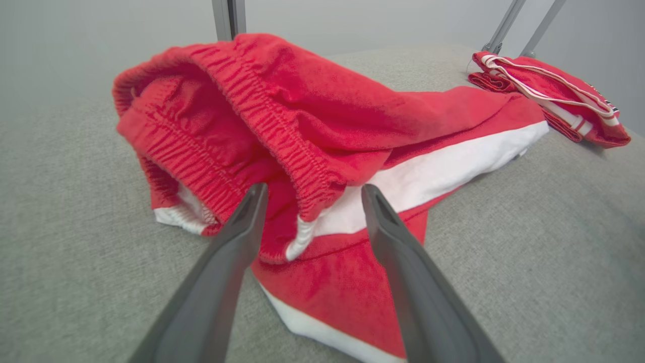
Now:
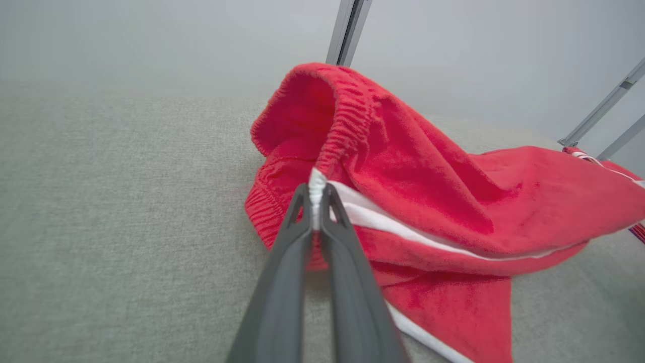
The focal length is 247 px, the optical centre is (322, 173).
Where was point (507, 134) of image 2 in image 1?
[419, 54]
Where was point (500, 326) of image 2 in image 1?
hidden
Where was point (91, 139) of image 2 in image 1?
out of view
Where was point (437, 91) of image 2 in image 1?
[352, 23]
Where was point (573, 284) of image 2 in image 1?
[485, 207]
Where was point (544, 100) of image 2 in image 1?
[463, 8]
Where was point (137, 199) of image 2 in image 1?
out of view
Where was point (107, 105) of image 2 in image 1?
out of view
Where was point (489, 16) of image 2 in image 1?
out of view
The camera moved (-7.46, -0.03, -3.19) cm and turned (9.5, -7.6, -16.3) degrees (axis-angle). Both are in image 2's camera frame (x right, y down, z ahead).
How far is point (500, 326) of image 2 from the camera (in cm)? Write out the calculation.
In image 1: hidden, so can't triangulate
Depth by eye: about 14.5 cm
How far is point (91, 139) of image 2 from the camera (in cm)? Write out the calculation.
In image 1: out of view, so can't triangulate
Depth by eye: about 19.1 cm
